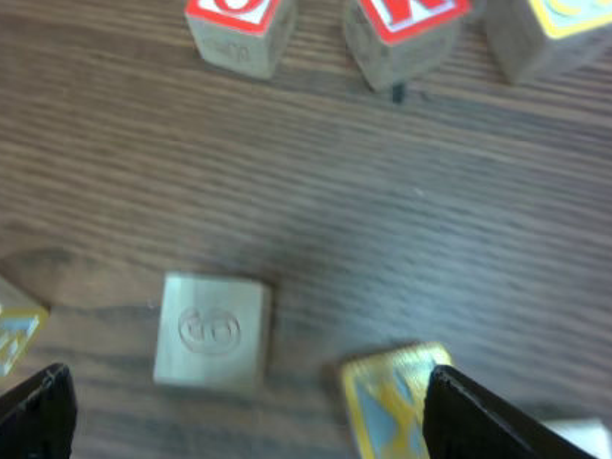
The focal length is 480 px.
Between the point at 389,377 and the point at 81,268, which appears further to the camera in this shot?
the point at 81,268

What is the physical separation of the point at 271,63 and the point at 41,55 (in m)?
0.099

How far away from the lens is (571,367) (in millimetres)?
161

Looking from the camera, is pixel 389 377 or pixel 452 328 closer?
pixel 389 377

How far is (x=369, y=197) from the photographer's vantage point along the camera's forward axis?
17.2 cm

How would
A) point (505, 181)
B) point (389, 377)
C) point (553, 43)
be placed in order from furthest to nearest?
point (505, 181) → point (553, 43) → point (389, 377)

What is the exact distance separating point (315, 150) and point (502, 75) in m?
0.073

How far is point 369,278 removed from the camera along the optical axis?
0.547 ft

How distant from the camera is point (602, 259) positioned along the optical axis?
168 millimetres

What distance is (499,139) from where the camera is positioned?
0.177 meters

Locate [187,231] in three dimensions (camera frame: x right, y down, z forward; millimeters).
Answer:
(-43, 1, 170)

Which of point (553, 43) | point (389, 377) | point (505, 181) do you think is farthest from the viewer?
point (505, 181)

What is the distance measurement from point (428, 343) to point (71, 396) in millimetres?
112

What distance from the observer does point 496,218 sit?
171 millimetres

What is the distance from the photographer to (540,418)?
0.518 ft

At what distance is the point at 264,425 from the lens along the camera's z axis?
0.516ft

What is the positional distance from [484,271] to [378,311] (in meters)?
0.038

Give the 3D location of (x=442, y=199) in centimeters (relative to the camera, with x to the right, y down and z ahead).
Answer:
(4.6, -1.1, 17.2)

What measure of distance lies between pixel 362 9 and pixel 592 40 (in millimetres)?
73

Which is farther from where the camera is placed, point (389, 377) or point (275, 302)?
point (275, 302)

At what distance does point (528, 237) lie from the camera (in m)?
0.169

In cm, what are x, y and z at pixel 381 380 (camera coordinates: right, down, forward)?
(2.0, 4.0, 13.1)

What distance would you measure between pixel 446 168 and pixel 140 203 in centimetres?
11.1
